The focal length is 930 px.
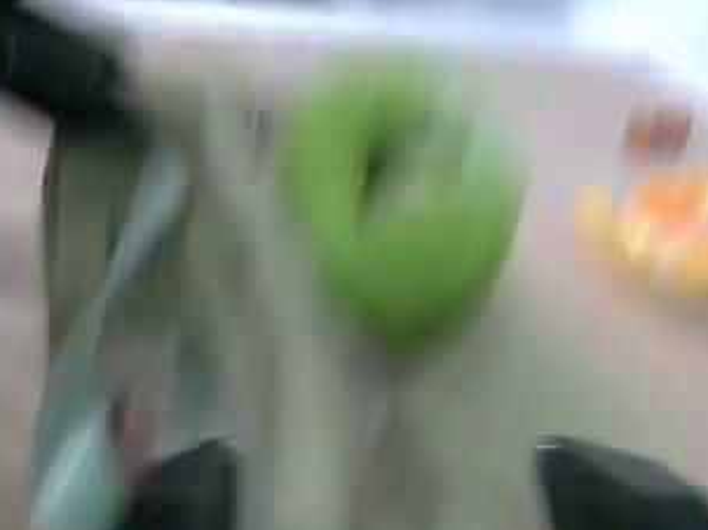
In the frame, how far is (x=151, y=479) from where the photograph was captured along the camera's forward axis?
0.09 m

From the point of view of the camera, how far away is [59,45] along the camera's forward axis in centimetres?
24.4

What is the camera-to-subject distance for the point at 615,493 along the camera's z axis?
83 millimetres

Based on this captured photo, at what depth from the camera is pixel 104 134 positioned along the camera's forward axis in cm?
24.6

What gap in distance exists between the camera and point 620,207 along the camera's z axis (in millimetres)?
528

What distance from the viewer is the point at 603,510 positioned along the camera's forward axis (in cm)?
8.2

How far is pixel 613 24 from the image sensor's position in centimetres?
92.8

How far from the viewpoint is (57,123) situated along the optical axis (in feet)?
0.81

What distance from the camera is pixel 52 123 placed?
9.83 inches
